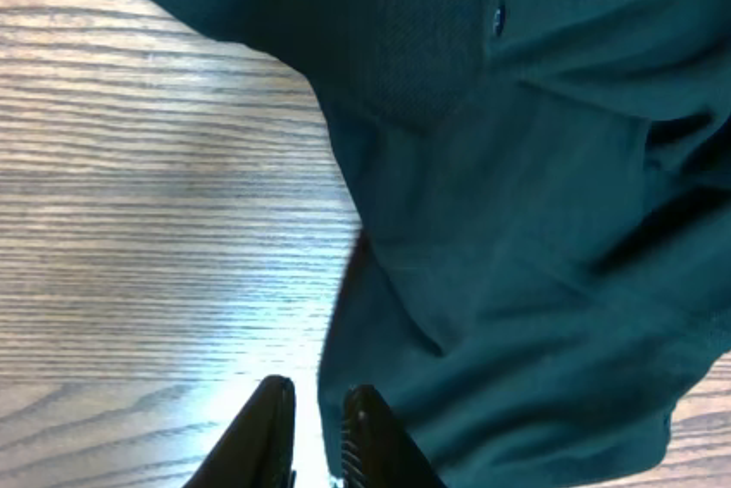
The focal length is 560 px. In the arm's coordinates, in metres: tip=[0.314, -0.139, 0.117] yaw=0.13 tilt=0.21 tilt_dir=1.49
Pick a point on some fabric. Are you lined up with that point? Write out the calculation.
Fabric: at (602, 142)
Spot straight below the gripper: (306, 212)
Error right in the image ≈ 0.107 m
Error up in the image ≈ 0.029 m
Image right, in the arm's axes = (cos(yaw), sin(yaw)) = (cos(0.13), sin(0.13)) = (0.992, 0.130)
Image up, in the arm's axes = (-sin(yaw), cos(yaw)) = (-0.130, 0.992)
Move = error right × image right + error up × image up = 0.107 × (0.992, 0.130) + 0.029 × (-0.130, 0.992) = (0.102, 0.043) m
New position = tip + move = (0.314, -0.139) + (0.102, 0.043) = (0.416, -0.096) m
Length of the move = √(0.102² + 0.043²) = 0.111 m
Lined up (within 0.02 m)? 0.111 ≥ 0.02, so no
